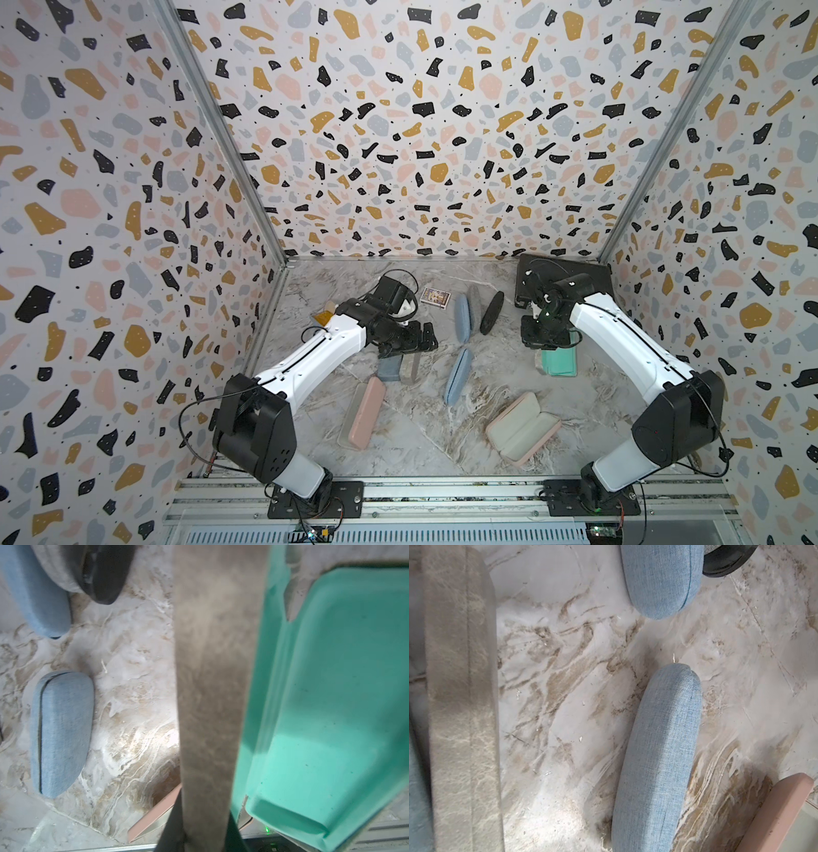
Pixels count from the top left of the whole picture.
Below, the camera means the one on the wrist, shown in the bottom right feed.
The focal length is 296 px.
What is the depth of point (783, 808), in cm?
29.8
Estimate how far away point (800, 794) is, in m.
0.299
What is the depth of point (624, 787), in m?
0.236
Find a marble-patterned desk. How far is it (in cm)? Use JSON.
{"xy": [576, 664], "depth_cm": 22.8}
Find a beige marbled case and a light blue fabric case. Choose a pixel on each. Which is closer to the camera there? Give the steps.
Beige marbled case: at (464, 715), depth ≈ 13.7 cm
Light blue fabric case: at (656, 769), depth ≈ 21.2 cm
Comparison: 13.7 < 21.2
Answer: beige marbled case
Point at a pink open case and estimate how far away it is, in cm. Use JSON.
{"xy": [768, 839], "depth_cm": 29.1}
